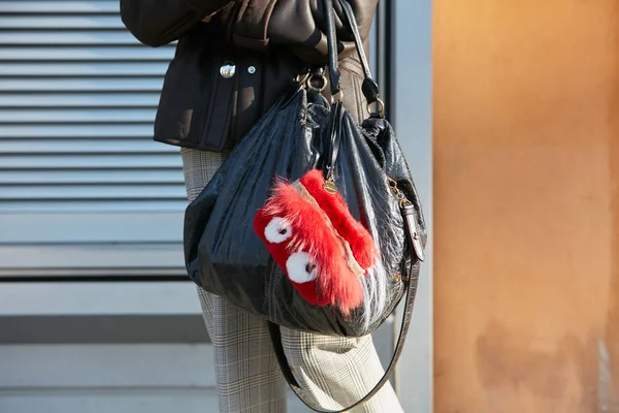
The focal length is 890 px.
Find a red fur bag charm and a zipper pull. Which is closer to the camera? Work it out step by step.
Red fur bag charm: at (317, 242), depth ≈ 138.0 cm
Zipper pull: at (409, 221), depth ≈ 152.7 cm
Compare the depths: 138.0 < 152.7
Answer: red fur bag charm
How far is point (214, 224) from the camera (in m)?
1.53
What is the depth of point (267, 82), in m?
1.66
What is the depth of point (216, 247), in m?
1.52
